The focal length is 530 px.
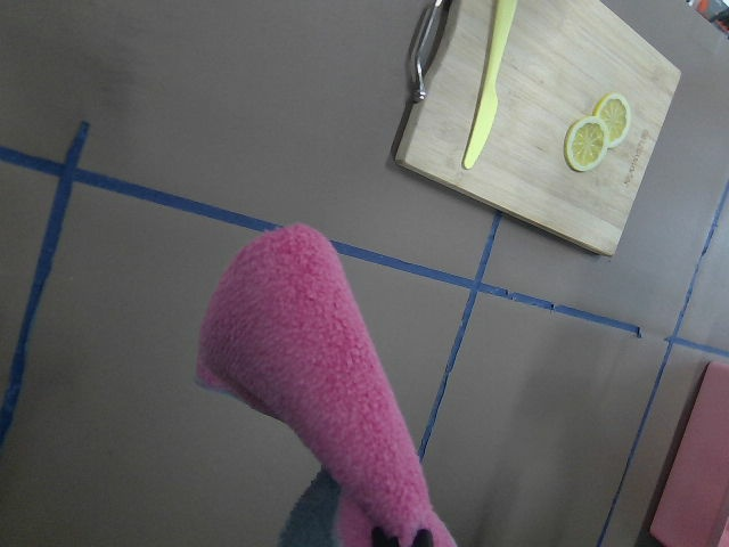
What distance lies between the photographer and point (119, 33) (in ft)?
1.237

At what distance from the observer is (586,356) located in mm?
697

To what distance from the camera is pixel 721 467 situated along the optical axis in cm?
78.7

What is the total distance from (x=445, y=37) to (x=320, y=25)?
0.121 m

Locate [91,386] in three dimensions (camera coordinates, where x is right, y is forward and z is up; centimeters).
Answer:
(-21.7, 42.0, -8.7)

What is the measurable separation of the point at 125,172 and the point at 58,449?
22.5 cm

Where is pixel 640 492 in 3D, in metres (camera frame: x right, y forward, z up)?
(0.433, 0.829, -0.339)

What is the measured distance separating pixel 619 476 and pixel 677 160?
0.464 meters

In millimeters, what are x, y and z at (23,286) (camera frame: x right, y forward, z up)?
(-248, 383, -7)

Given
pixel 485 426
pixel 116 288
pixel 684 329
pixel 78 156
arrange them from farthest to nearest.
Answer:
pixel 684 329, pixel 485 426, pixel 116 288, pixel 78 156

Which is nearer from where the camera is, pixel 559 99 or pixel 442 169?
pixel 442 169

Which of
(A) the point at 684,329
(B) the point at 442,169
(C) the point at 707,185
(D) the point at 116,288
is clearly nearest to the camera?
(D) the point at 116,288

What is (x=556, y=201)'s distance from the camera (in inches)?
23.30

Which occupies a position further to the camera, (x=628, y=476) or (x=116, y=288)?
(x=628, y=476)

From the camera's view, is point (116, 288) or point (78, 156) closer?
point (78, 156)

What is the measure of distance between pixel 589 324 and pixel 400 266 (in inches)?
12.06

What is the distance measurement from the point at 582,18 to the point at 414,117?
0.743 ft

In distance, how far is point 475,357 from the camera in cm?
60.5

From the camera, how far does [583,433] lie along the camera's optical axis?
2.393 ft

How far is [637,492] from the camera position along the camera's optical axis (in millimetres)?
824

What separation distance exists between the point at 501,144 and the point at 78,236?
0.394 meters

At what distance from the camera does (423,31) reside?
48.3 cm

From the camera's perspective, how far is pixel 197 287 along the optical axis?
442 mm
